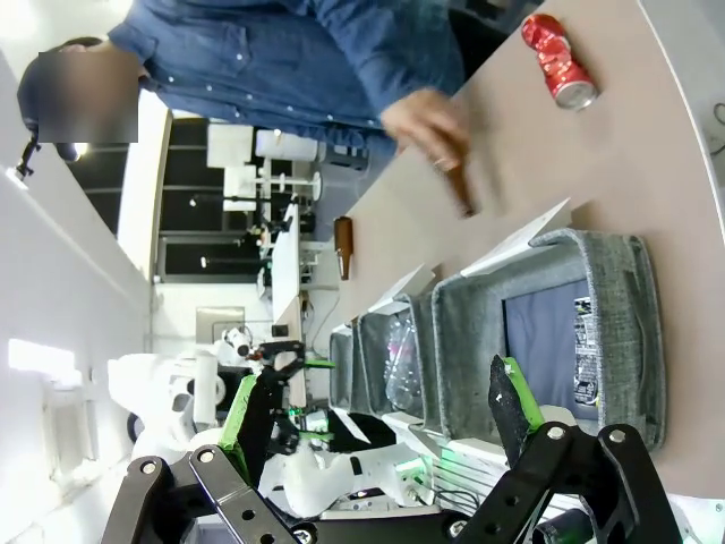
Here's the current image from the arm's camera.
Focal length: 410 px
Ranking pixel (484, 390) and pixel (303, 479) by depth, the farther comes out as pixel (303, 479).
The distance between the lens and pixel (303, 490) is 94 centimetres.
